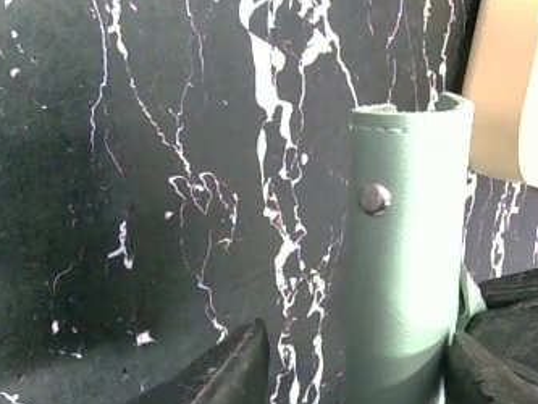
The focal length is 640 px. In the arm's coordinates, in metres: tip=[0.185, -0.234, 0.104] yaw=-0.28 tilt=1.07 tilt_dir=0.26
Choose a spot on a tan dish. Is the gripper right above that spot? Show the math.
Tan dish: pixel (525, 29)
Spot straight below the gripper: (352, 340)
Offset right in the picture ≈ 0.240 m
Offset up in the picture ≈ 0.056 m
Picture right, in the arm's axes = (cos(yaw), sin(yaw)) = (cos(-0.28), sin(-0.28)) = (0.961, -0.276)
Picture up, in the arm's axes = (-sin(yaw), cos(yaw)) = (0.276, 0.961)
Move = offset right × picture right + offset up × picture up = 0.240 × (0.961, -0.276) + 0.056 × (0.276, 0.961) = (0.246, -0.012) m
Target = tip + move = (0.185, -0.234) + (0.246, -0.012) = (0.431, -0.246) m
Length of the move = √(0.246² + (-0.012)²) = 0.246 m
Lined up (within 0.02 m)? 0.246 ≥ 0.02, so no
